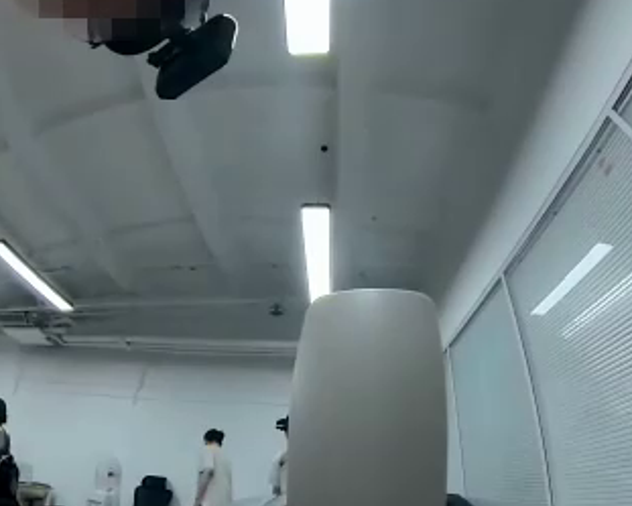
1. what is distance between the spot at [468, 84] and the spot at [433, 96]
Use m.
0.260 m.
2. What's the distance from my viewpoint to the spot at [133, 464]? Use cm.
298.7 cm.
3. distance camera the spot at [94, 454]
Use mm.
3055 mm.
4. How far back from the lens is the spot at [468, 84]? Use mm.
2041 mm.
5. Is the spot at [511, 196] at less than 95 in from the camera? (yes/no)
Yes.
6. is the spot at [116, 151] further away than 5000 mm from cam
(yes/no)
No.
